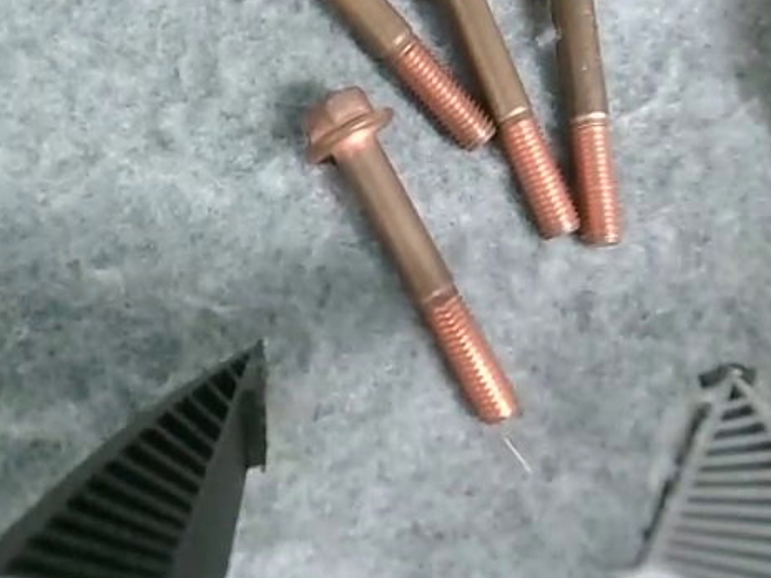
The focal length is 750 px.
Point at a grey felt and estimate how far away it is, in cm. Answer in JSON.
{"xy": [52, 196], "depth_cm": 14.9}
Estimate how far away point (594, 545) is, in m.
0.156
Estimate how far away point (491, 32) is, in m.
0.174
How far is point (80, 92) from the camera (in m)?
0.155
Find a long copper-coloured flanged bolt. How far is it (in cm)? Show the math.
Position in the image: (343, 123)
Opposite edges: (332, 93), (456, 378)
Span in pixels = sqrt((456 - 332)^2 + (378 - 93)^2) = 311 px
True span ≈ 6.5 cm
Distance = focal length * true span / span in pixels = 750 * 6.5 / 311 = 15.7 cm
